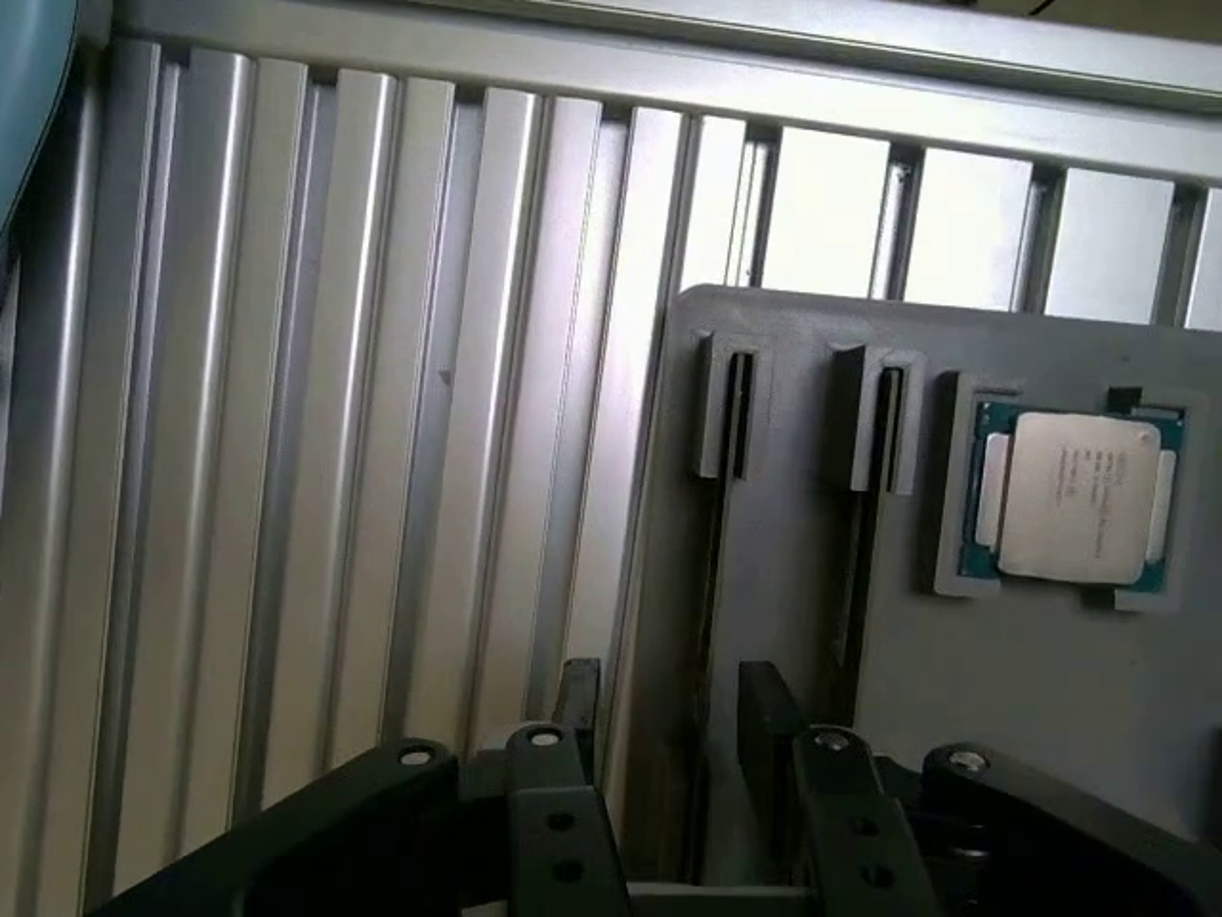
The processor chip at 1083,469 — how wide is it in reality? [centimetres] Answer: about 3.8 centimetres
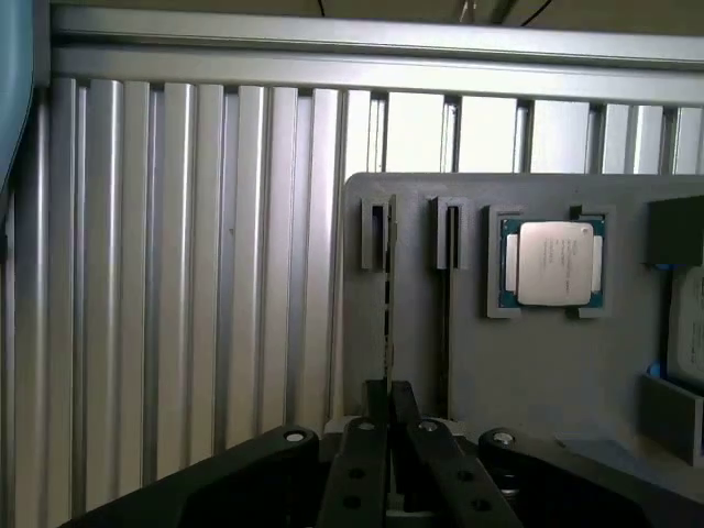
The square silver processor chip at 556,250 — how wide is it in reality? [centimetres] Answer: about 3.7 centimetres
